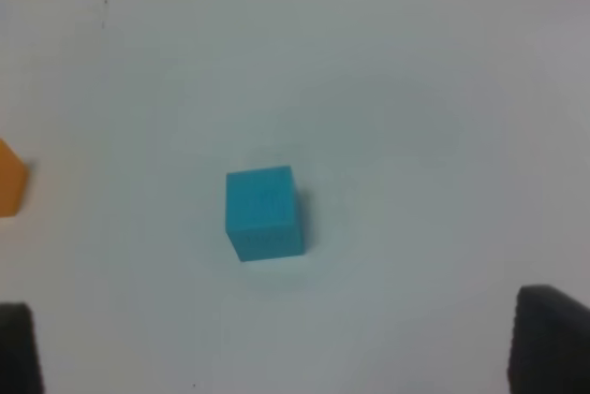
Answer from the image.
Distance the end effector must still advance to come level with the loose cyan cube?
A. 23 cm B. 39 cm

A

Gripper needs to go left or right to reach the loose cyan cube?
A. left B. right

B

